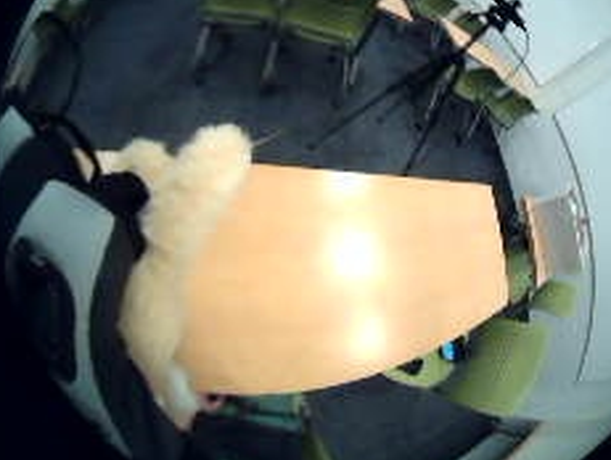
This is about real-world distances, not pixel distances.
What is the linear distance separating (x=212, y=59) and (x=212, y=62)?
3.4 centimetres

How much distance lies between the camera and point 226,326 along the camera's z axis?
345mm

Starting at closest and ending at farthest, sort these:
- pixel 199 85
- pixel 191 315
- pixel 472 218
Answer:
pixel 191 315
pixel 472 218
pixel 199 85

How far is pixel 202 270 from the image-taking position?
348 millimetres

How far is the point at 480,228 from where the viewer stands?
493 millimetres

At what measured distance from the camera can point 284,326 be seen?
36.5 cm

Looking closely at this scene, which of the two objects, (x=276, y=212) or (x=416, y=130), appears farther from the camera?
(x=416, y=130)

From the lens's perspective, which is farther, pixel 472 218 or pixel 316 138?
pixel 316 138

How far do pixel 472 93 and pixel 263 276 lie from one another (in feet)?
6.303

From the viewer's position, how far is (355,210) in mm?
420

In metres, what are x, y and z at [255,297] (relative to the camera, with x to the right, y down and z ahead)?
(-0.093, 0.123, 0.362)

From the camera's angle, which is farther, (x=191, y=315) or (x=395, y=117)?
(x=395, y=117)

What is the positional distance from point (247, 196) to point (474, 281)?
0.656 m

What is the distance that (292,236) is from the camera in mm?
388

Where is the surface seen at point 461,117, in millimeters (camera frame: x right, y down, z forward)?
(1728, -1253, 1565)

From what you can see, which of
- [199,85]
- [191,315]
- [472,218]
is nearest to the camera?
[191,315]

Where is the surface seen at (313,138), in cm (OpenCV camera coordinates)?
(3.5, -57.8, 119.4)

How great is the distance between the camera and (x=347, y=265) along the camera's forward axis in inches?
15.78

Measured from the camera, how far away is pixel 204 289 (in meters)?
0.346

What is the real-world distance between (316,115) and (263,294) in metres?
1.250

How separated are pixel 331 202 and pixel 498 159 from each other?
264.5 cm

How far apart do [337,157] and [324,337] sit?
108.4cm

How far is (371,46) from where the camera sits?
1493 mm
